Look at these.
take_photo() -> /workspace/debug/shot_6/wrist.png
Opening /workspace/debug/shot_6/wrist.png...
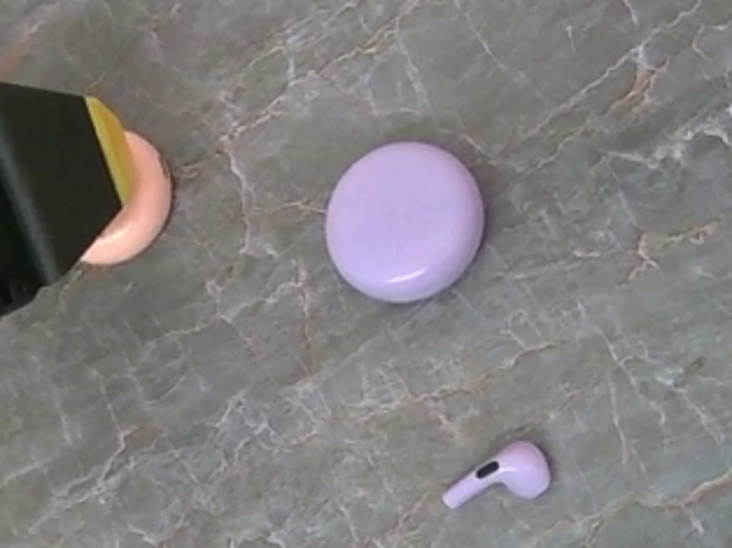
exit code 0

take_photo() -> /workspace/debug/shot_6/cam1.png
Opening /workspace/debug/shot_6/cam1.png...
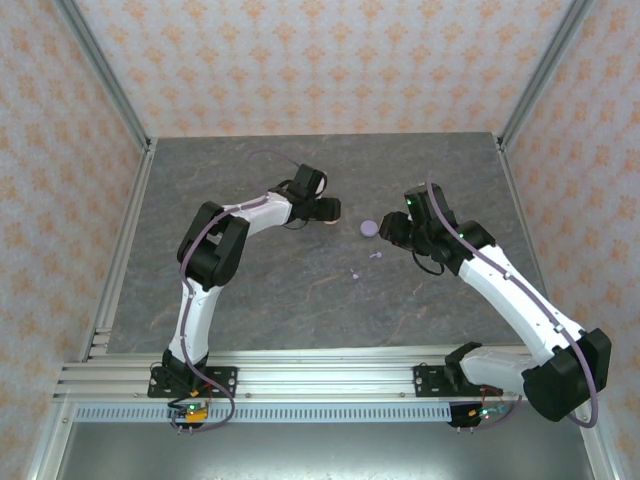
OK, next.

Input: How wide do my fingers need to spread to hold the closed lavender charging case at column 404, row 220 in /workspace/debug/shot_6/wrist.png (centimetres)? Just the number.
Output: 4.9
